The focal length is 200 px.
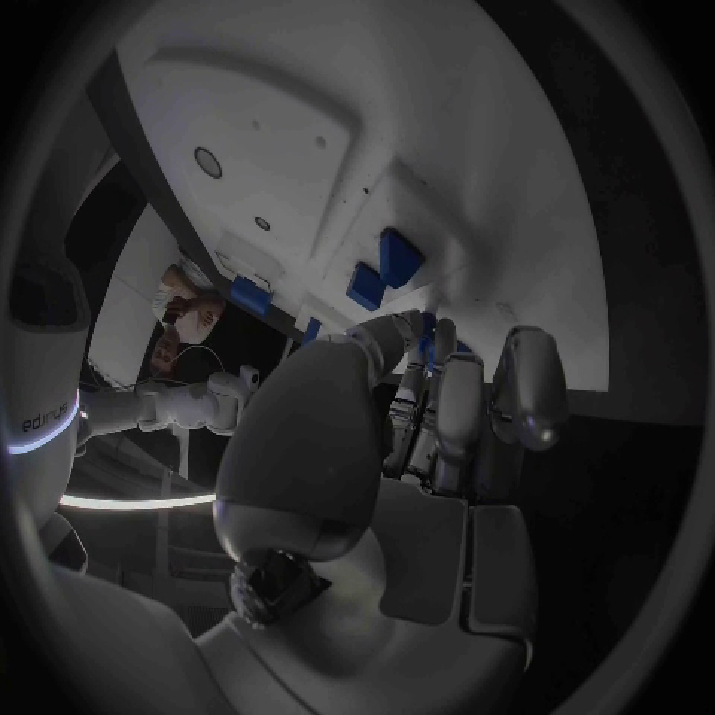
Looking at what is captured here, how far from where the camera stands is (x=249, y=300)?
0.251 m

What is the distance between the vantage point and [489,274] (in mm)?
85

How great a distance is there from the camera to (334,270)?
0.443ft

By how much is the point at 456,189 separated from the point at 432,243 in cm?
2.2

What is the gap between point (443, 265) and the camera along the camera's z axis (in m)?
0.087

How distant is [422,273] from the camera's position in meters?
0.100

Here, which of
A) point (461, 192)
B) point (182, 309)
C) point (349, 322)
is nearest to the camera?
point (461, 192)

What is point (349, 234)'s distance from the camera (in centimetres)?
9.7

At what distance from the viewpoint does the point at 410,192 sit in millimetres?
63

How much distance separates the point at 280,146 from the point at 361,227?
0.157ft

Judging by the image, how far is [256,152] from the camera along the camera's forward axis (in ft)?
0.217

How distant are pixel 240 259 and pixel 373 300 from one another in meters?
0.142

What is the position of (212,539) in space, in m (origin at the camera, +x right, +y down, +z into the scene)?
(-1.951, 1.928, 1.796)

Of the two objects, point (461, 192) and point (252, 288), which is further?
point (252, 288)

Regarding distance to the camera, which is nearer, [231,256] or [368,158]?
[368,158]

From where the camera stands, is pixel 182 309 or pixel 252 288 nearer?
pixel 252 288

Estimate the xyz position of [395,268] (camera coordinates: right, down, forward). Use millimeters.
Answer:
(16, -32, 84)

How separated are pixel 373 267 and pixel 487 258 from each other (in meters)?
0.064

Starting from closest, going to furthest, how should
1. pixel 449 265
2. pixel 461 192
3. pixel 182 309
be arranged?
pixel 461 192 < pixel 449 265 < pixel 182 309

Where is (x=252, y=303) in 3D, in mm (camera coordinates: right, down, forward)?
(-151, -63, 255)

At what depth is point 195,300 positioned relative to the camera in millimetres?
1086

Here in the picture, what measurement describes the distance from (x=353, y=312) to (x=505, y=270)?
15.0cm

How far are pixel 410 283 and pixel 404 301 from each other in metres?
0.032
